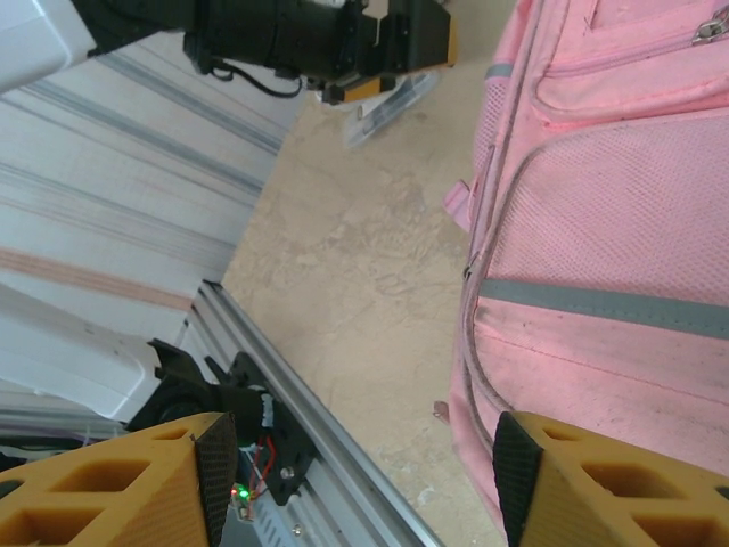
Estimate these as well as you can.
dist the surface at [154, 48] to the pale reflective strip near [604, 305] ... 63.8cm
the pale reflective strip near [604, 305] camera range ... 18.3cm
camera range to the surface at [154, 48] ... 59.3cm
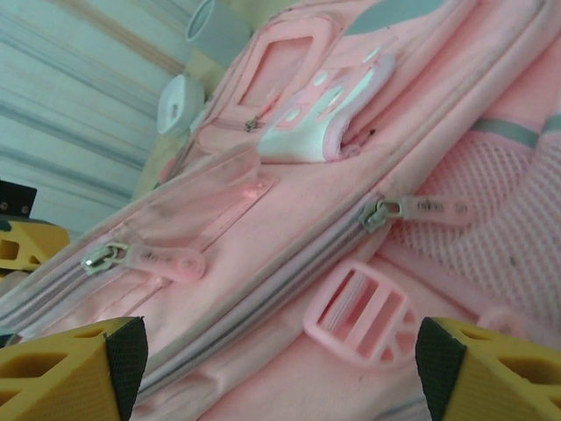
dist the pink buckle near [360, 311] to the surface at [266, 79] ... 26.1cm
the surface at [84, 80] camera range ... 65.9cm
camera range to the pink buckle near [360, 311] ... 13.4cm
